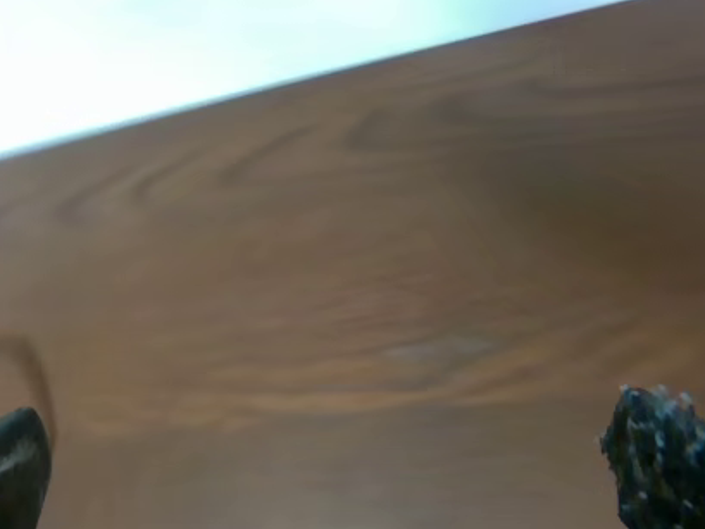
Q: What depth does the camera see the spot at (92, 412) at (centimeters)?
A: Approximately 49.1 cm.
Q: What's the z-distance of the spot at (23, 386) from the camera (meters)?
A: Somewhere near 0.519 m.
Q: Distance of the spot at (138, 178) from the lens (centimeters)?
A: Looks like 58.7 cm.
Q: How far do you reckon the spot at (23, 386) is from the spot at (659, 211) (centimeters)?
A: Around 58.2 cm.
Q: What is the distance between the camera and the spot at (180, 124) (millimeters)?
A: It's about 603 mm away.
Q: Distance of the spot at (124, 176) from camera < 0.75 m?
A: yes
